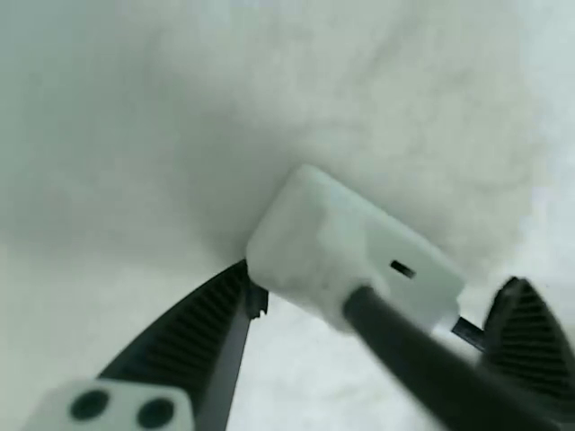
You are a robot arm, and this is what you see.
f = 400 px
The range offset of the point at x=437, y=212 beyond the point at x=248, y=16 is 0.8 inches.
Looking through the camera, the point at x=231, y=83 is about 3.6 inches away.
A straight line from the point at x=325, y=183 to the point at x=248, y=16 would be 1.6 inches long.
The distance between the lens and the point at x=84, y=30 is 3.4 inches.
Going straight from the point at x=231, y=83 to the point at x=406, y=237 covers 2.3 inches.
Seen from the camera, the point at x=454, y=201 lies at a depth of 4.1 inches.
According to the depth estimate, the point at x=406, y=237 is 4.1 inches from the camera.
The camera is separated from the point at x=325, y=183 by 3.9 inches.
